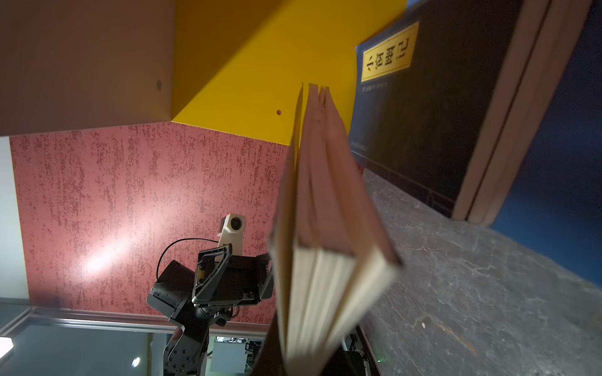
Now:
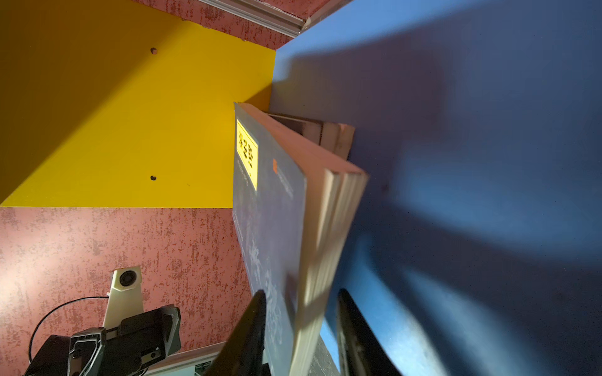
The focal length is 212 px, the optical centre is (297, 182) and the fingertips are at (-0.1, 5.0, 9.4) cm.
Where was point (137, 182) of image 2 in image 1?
[265, 115]
